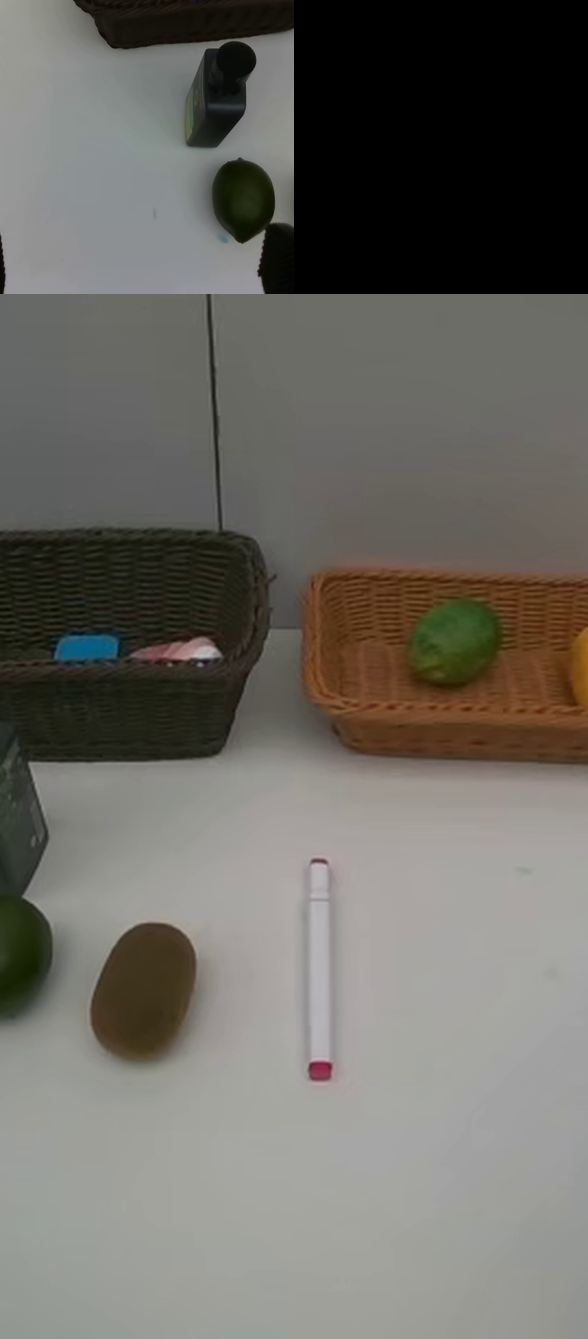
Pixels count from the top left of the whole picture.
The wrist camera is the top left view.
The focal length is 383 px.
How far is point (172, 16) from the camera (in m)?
0.38
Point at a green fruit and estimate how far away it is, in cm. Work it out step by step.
Location: (244, 199)
Opposite edges: (219, 221), (266, 174)
Apparent size = √((266 − 219)² + (221 − 174)²) = 66 px
Physical size ≈ 6.5 cm
Depth = focal length × physical size ÷ apparent size = 383 × 6.5 ÷ 66 = 37.7 cm
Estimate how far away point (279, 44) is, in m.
0.48
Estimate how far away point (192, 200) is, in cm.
41.4
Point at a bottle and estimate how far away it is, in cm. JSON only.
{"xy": [218, 94], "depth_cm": 33.2}
